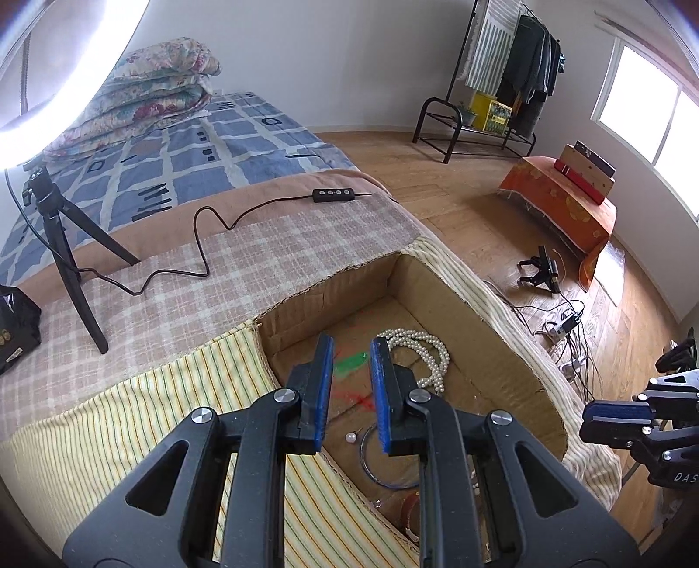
Of the surface at (426, 57) and the surface at (287, 256), the one sitting further away is the surface at (426, 57).
Looking through the camera, the surface at (384, 327) is about 11 in away.
Comparing the surface at (360, 338) and the surface at (398, 396), the more distant object is the surface at (360, 338).
As far as I can tell, the surface at (455, 136) is 55 in from the camera.
The distance of the surface at (398, 396) from the surface at (287, 256) is about 11 in.
